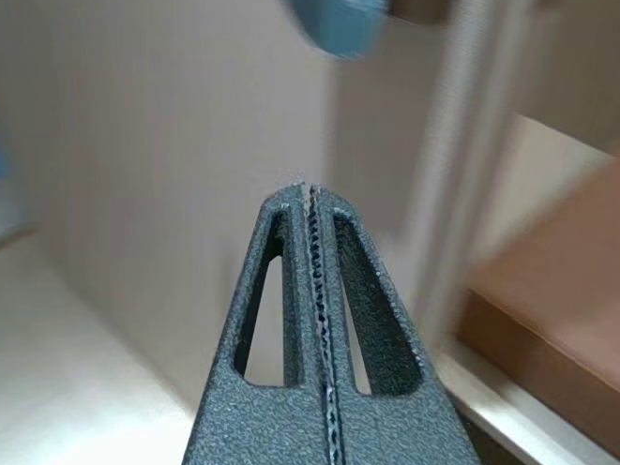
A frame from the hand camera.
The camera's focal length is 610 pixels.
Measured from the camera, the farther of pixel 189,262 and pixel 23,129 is pixel 23,129.
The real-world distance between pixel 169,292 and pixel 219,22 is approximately 19 inches.
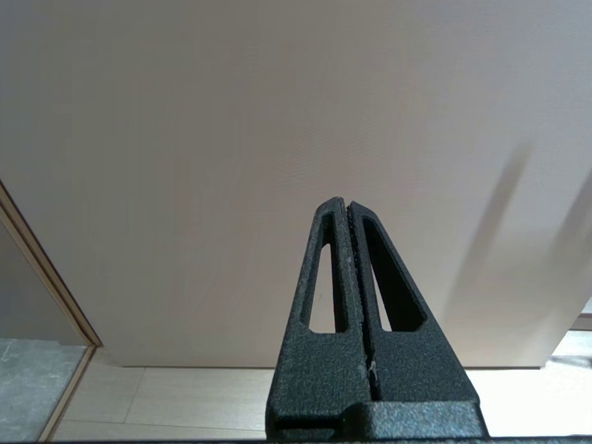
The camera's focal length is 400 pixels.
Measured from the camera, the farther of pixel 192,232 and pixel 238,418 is pixel 238,418.
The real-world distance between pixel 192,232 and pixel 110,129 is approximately 8 inches.
